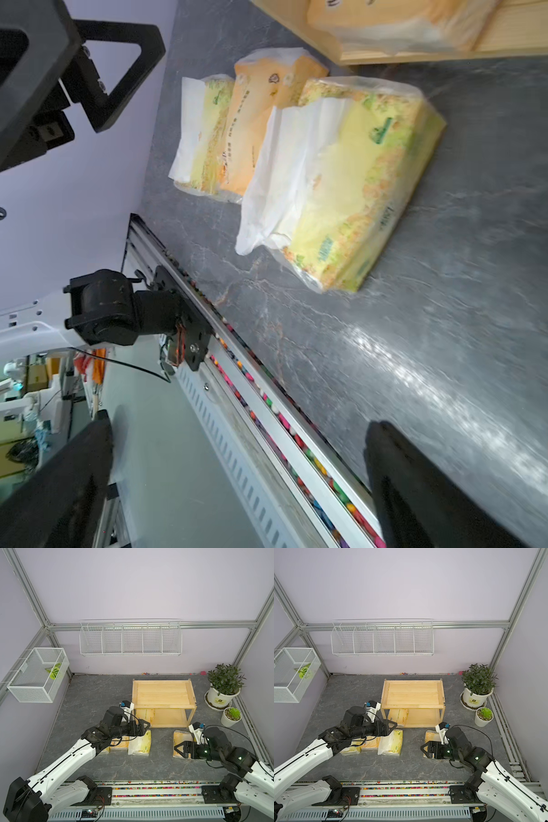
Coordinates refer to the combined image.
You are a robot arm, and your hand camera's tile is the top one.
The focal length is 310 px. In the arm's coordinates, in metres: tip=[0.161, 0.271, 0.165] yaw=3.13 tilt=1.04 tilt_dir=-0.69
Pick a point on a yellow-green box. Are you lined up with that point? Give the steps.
Yellow-green box: pixel (349, 180)
Where the gripper would land if lowered straight down: (442, 375)
Gap right in the picture ≈ -0.029 m
Gap up in the picture ≈ 0.114 m
Picture right, in the arm's axes = (cos(yaw), sin(yaw)) = (cos(3.13), sin(3.13)) = (-1.000, 0.012)
Picture up, in the arm's axes = (-sin(yaw), cos(yaw)) = (-0.012, -1.000)
Move = gap right × picture right + gap up × picture up = -0.029 × (-1.000, 0.012) + 0.114 × (-0.012, -1.000) = (0.028, -0.114) m
Goal = tip + move = (0.161, 0.271) + (0.028, -0.114) = (0.189, 0.157) m
Length of the move = √(0.028² + (-0.114)²) = 0.117 m
Lined up (within 0.02 m)? 0.117 ≥ 0.02, so no
